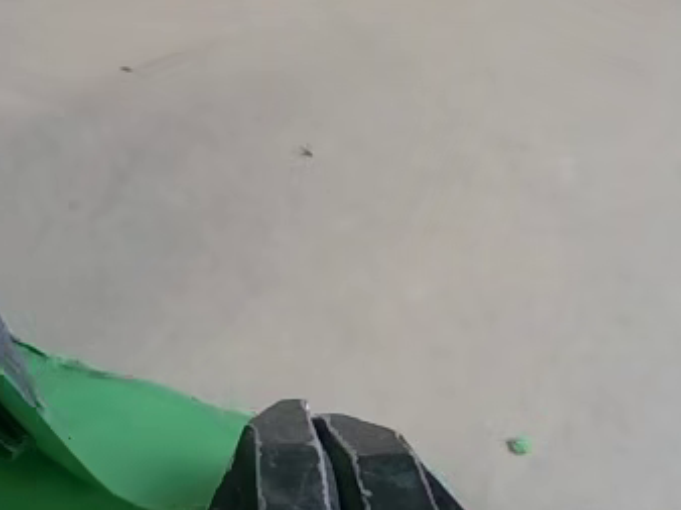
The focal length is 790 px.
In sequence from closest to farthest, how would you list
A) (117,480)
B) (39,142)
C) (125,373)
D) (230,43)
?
(117,480) → (125,373) → (39,142) → (230,43)

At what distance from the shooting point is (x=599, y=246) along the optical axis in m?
0.16

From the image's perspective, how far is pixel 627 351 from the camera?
141mm

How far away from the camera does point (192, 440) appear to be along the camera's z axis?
105mm

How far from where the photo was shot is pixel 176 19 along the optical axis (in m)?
0.20

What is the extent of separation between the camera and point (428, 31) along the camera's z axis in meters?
0.21

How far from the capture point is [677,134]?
7.19 inches

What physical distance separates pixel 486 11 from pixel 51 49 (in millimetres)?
110

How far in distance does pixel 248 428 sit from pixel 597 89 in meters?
0.14

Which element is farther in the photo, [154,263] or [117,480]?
[154,263]

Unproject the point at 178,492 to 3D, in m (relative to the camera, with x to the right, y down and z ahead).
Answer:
(-0.021, 0.030, 0.097)

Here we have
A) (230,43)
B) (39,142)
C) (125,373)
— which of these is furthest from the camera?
(230,43)

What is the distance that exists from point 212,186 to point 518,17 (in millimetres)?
98

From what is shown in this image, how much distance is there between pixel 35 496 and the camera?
9.8 cm

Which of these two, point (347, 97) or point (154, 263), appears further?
point (347, 97)

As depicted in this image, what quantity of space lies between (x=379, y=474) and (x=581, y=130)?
12.7 cm

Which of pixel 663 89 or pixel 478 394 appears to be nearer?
pixel 478 394

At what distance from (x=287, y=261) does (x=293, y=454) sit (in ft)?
0.25

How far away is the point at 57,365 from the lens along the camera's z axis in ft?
0.41

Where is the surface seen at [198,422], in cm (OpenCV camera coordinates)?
(-2.0, 2.4, 10.9)

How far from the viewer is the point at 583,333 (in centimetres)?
14.3

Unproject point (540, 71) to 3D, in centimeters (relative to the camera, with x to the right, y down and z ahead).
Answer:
(4.7, -4.3, 19.6)

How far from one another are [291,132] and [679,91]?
0.09 meters
